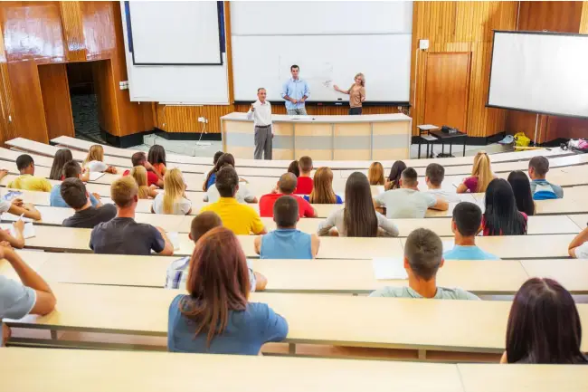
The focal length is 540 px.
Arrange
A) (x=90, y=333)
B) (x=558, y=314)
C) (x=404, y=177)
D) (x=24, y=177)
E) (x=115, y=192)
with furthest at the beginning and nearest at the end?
1. (x=24, y=177)
2. (x=404, y=177)
3. (x=115, y=192)
4. (x=90, y=333)
5. (x=558, y=314)

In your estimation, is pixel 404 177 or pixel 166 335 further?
pixel 404 177

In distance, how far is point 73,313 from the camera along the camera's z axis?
2404mm

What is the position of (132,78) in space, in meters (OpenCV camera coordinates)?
(-3.19, -2.32, 10.76)

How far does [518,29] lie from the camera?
33.5 ft

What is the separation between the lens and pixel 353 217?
12.5 feet

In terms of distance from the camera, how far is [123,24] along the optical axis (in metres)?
10.5

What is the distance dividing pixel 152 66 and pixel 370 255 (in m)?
8.50

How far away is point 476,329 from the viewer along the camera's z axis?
2232 millimetres

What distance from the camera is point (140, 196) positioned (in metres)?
5.58

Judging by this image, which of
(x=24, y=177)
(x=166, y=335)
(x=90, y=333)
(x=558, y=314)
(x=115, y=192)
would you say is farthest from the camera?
(x=24, y=177)

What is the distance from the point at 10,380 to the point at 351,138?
24.9ft

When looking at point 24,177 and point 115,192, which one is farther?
point 24,177

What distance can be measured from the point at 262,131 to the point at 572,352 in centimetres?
725

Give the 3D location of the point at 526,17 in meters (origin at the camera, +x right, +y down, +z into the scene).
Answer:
(4.27, -3.28, 10.04)

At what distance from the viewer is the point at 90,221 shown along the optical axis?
13.5 ft

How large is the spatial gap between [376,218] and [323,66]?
22.9 ft

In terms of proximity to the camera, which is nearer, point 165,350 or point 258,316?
point 258,316

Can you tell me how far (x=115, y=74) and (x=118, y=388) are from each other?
32.3ft

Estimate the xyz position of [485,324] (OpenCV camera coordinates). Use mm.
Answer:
(794, 533, 2262)

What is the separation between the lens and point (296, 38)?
10266 millimetres

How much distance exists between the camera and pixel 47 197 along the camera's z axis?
208 inches

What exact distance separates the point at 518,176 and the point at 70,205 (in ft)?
11.7
